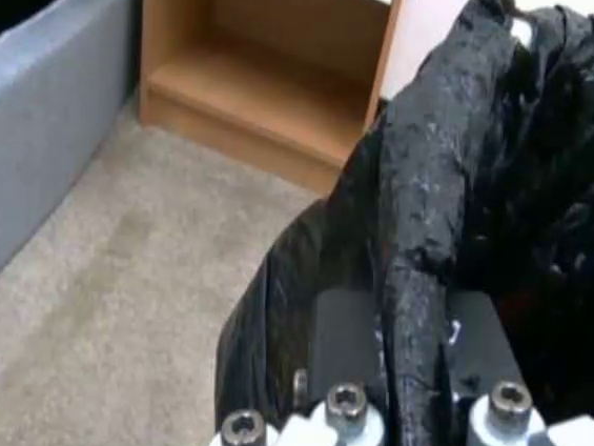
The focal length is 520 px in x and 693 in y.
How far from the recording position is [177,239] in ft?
2.505

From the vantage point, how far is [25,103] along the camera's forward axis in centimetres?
63.7

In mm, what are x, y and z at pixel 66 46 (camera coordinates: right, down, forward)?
(-292, -167, 702)

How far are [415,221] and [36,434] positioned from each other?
52.8 cm

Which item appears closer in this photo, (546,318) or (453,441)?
(453,441)

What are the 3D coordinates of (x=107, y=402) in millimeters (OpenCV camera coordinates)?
(-202, 145, 563)

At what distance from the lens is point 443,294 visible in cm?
10.0

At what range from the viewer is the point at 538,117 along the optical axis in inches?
6.44

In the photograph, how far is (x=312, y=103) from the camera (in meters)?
1.006

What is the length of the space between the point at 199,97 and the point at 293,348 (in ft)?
2.713

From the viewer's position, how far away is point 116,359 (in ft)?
1.976

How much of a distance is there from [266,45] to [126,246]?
21.36 inches

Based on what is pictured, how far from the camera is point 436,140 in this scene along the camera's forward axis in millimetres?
114

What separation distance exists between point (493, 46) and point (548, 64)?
34 mm

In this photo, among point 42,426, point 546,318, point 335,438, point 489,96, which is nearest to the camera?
point 335,438

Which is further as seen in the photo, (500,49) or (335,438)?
(500,49)

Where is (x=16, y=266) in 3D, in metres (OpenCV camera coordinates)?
(-0.343, 0.042, 0.663)

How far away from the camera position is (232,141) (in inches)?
36.68

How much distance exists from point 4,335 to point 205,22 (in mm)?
683

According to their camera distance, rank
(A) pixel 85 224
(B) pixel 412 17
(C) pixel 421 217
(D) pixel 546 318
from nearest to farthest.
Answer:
(C) pixel 421 217
(D) pixel 546 318
(A) pixel 85 224
(B) pixel 412 17

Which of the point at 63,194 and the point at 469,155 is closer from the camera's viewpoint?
the point at 469,155

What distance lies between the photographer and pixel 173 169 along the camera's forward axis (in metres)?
0.879

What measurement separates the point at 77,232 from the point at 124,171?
13.7cm
